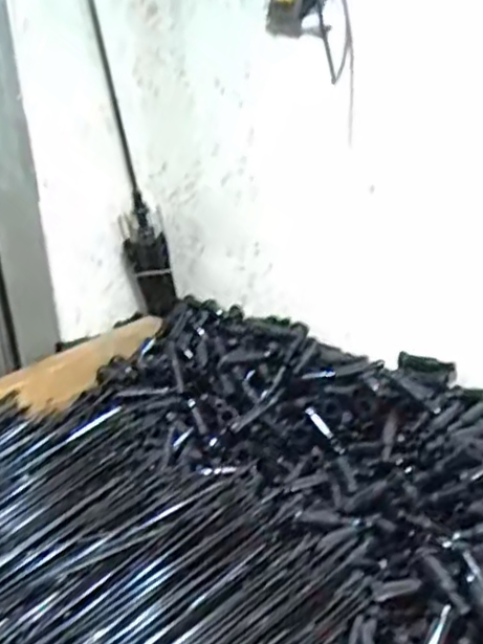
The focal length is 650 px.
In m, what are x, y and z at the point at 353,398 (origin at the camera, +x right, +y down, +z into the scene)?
(0.137, 0.094, 0.796)

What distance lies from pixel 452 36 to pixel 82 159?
46.2cm

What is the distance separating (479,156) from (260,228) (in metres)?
0.308

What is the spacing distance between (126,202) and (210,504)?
48.4 cm

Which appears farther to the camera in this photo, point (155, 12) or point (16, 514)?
point (155, 12)

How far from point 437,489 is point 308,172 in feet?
1.336

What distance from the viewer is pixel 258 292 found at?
93.5 centimetres

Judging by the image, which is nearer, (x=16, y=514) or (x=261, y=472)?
(x=16, y=514)

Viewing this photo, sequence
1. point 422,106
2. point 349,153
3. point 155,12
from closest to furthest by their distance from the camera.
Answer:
point 422,106 → point 349,153 → point 155,12

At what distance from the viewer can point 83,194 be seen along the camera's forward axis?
0.862 meters

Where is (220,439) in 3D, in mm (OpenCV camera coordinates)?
(-25, 139, 767)

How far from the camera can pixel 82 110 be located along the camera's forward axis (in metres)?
0.829

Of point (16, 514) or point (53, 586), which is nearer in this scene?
point (53, 586)

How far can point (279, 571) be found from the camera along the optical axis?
55.4cm

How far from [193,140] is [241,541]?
525 mm

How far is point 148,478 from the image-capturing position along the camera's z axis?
0.660m

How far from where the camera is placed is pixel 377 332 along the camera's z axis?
32.74 inches

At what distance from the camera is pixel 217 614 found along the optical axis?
52.0cm

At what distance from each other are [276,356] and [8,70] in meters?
0.456

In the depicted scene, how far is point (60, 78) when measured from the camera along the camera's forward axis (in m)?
0.791

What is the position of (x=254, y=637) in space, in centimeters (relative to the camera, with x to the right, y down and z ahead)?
(1.0, 24.8, 50.4)

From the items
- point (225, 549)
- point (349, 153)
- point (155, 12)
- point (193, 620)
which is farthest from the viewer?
point (155, 12)

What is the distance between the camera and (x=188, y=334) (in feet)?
2.968
